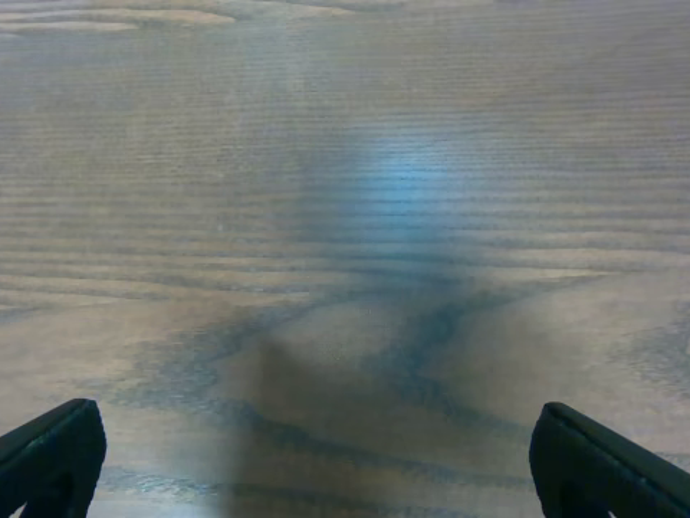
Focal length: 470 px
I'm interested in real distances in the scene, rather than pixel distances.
Input: Can you measure the spot at (500, 291) to the spot at (626, 311)? Use a full sentence.
Output: From the spot at (500, 291) to the spot at (626, 311) it is 5.3 cm.
Input: Which is farther from the spot the photo was taken from, the spot at (500, 291) or the spot at (605, 65)? Use a full sentence.
Output: Of the spot at (500, 291) and the spot at (605, 65), the more remote from the camera is the spot at (605, 65).
Input: Judging from the image, how far is the spot at (309, 456) from the spot at (206, 455)? Use a full sentence.
Output: The spot at (309, 456) and the spot at (206, 455) sit about 4.1 cm from each other.
Input: So how far away from us is the spot at (656, 161) in this picture? Use a full sentence.
Output: The camera's distance to the spot at (656, 161) comes out to 24.2 cm.
Input: Could you estimate how far the spot at (384, 43) is from the camera? Use a full sentence.
Output: In camera coordinates, the spot at (384, 43) has a depth of 27.6 cm.
